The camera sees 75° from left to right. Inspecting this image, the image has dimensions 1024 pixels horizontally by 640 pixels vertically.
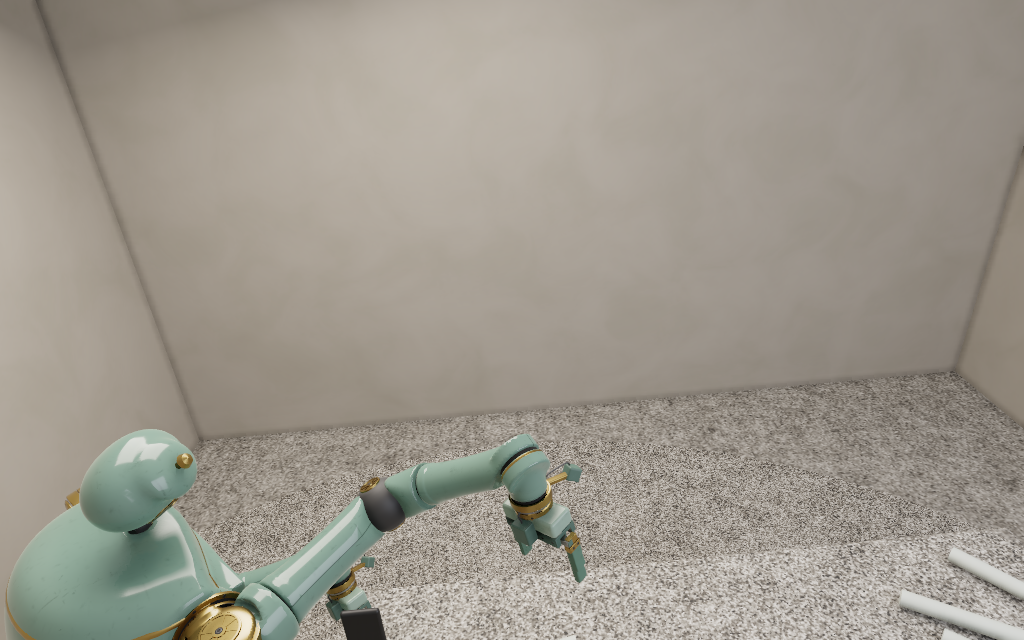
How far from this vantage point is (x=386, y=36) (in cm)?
257.5

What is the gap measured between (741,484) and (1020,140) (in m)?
1.970

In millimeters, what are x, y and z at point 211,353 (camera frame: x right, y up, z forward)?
(-1449, -162, 3193)

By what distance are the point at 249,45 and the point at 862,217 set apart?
9.031 feet

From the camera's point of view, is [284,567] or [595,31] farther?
[595,31]

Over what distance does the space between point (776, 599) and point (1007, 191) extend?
8.543ft

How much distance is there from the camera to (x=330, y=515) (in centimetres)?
290.2

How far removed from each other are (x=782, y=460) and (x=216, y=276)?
2.707 metres

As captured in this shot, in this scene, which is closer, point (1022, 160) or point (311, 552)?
point (311, 552)

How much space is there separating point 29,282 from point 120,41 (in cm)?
97.9

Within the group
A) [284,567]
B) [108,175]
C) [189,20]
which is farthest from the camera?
[108,175]

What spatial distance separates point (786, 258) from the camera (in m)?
3.148

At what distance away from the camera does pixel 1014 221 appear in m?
3.044

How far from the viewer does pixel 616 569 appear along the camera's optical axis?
1.600 meters

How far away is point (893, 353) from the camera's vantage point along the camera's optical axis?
345.3 cm

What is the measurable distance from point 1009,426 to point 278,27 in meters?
3.668

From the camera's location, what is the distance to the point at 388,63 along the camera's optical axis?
2622 mm

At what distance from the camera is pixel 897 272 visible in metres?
3.224

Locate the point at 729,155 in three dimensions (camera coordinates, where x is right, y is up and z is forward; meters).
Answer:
(0.949, 0.718, 2.890)

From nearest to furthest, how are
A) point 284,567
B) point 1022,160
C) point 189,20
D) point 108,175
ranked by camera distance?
point 284,567 < point 189,20 < point 108,175 < point 1022,160

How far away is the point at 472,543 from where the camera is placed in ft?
8.893

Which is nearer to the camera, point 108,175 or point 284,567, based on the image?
point 284,567

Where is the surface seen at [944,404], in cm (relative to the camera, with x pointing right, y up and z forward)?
(215.1, -42.0, 329.4)
